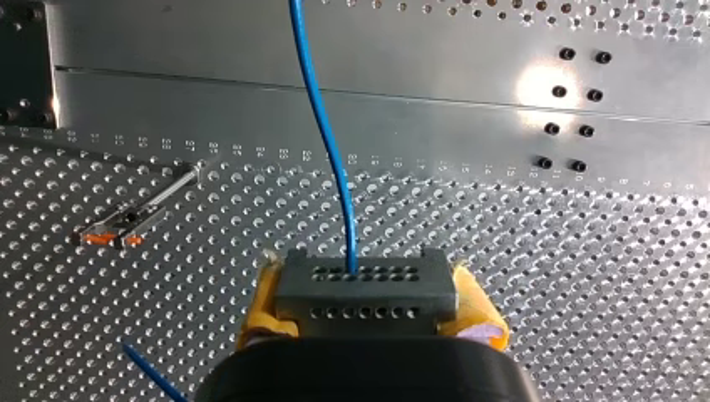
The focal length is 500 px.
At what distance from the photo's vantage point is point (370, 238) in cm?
46.2

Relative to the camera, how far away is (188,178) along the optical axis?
16.79 inches

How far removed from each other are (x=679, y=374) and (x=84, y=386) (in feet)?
1.964

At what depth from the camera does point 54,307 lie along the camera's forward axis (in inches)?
18.90

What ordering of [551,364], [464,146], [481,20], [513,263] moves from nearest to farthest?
1. [481,20]
2. [464,146]
3. [513,263]
4. [551,364]

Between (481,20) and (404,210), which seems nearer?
(481,20)

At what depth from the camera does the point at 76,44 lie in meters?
0.408

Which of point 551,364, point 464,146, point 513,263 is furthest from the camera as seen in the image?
point 551,364

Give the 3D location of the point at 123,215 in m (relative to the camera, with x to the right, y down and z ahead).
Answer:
(-0.150, 0.000, 0.323)

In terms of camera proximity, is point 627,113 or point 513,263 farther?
point 513,263

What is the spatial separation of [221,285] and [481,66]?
0.303m

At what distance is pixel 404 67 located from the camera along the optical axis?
1.363ft

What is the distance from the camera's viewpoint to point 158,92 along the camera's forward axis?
1.379 ft

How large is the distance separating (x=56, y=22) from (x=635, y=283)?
0.553 m

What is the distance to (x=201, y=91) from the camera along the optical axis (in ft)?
1.378

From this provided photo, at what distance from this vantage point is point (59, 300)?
18.81 inches

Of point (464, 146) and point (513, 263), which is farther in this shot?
point (513, 263)

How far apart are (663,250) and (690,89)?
0.475 feet

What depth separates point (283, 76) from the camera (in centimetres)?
41.6

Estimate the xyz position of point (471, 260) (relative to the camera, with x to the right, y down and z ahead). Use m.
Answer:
(0.107, 0.042, 0.471)

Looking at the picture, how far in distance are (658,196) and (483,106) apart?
0.181 metres

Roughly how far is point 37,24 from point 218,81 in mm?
144

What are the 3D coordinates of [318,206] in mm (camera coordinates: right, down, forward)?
(-34, -8, 452)
